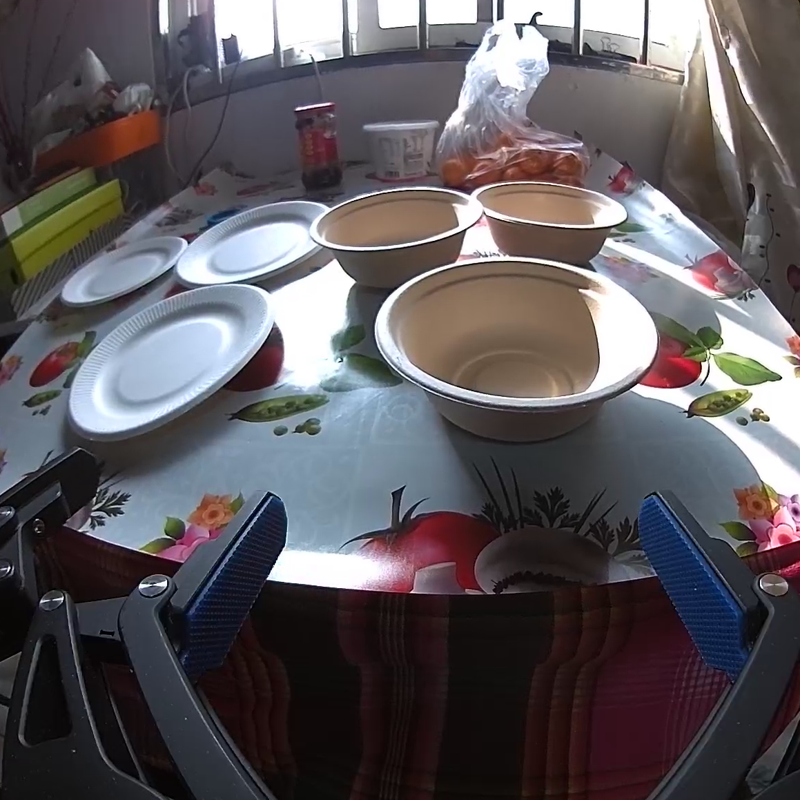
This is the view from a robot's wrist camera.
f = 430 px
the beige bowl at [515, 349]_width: 118 mm
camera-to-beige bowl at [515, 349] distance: 250 mm
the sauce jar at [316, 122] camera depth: 528 mm
